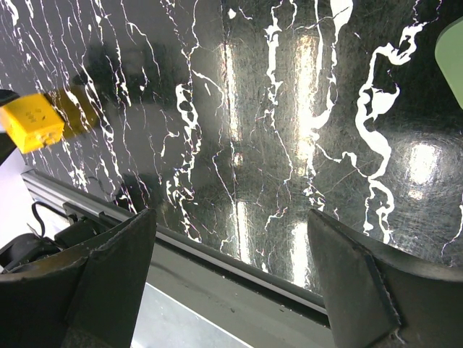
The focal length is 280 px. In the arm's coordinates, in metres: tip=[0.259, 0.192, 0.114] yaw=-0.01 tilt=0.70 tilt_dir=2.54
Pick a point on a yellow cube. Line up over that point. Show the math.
Yellow cube: at (32, 125)
Where the gripper would land: (308, 149)
Error right in the image: about -0.405 m
Error up in the image: about -0.040 m (measured parallel to the ground, though from here the point appears above the landing spot)
Image right, in the arm's axes = (cos(yaw), sin(yaw)) = (cos(-0.01), sin(-0.01)) = (1.000, -0.010)
Image up, in the arm's axes = (-sin(yaw), cos(yaw)) = (0.010, 1.000)
Move = error right * image right + error up * image up = -0.405 * (1.000, -0.010) + (-0.040) * (0.010, 1.000) = (-0.405, -0.036) m
Goal = tip + move = (0.259, 0.192) + (-0.405, -0.036) = (-0.146, 0.156) m
Distance to move = sqrt((-0.405)^2 + (-0.036)^2) = 0.407 m
Lined up before moving (within 0.02 m)? 0.407 >= 0.02, so no
